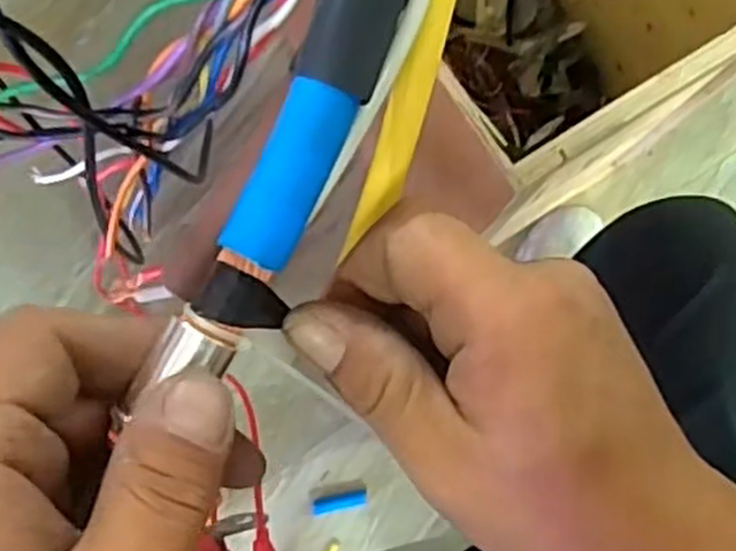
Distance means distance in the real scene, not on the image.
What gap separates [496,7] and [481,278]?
80.0 centimetres

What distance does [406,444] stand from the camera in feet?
0.660

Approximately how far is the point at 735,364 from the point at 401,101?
311 millimetres

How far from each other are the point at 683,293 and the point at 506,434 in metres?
0.308

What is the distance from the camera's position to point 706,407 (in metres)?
0.433

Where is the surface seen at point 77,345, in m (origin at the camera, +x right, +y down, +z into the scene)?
(-0.062, 0.017, 0.189)

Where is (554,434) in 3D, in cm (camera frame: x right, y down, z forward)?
(4.4, 3.7, 18.5)

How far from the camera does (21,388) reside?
0.171m

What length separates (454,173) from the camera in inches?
25.76

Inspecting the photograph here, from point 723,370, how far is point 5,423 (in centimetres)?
38.0

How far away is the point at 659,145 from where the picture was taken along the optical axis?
40.74 inches

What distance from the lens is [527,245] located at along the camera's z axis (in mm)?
1007

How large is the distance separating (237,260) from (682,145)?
0.953 meters

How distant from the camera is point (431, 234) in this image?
19.8cm

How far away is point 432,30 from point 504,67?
2.397ft

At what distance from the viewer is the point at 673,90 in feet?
1.770

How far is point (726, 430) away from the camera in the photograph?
1.393 ft

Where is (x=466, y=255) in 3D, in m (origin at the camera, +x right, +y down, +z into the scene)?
(0.024, -0.004, 0.194)
